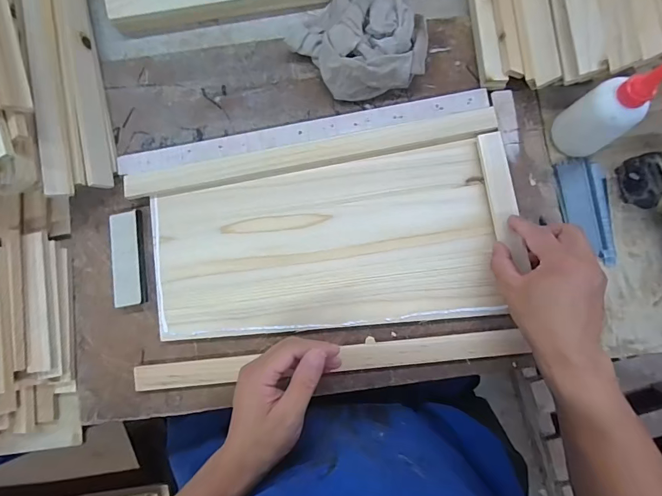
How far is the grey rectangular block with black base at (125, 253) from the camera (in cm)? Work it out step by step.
Edge pixels: (124, 211), (130, 306)
Actual span ≈ 11.3 cm
Span in the image = sqrt((130 - 124)^2 + (306 - 211)^2) = 95 px
Focal length ≈ 380 px
Distance from the camera = focal length * actual span / span in the image = 380 * 11.3 / 95 = 45.2 cm
